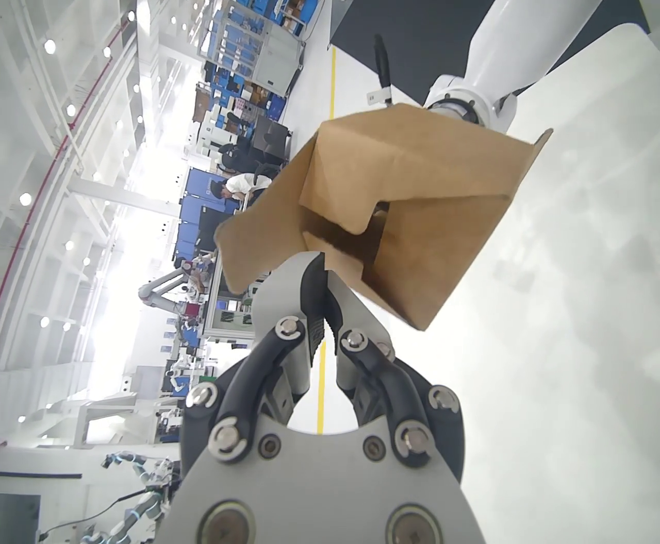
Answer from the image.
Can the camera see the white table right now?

Yes.

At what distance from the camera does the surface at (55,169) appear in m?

5.50m.

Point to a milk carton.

Not in frame.

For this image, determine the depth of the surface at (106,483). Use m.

5.61m.

